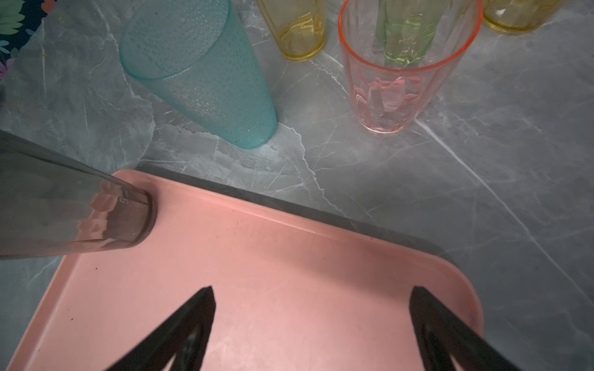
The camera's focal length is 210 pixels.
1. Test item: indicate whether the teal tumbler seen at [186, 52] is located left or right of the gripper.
left
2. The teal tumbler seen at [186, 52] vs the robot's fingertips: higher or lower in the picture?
higher
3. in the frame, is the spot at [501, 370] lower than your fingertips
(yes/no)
yes
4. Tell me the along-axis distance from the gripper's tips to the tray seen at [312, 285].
5.9 cm
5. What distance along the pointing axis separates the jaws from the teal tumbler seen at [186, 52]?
13.5 cm
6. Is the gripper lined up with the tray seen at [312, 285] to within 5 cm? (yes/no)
no
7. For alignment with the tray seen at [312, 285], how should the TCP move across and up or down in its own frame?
right: 0.3 cm / down: 6.8 cm
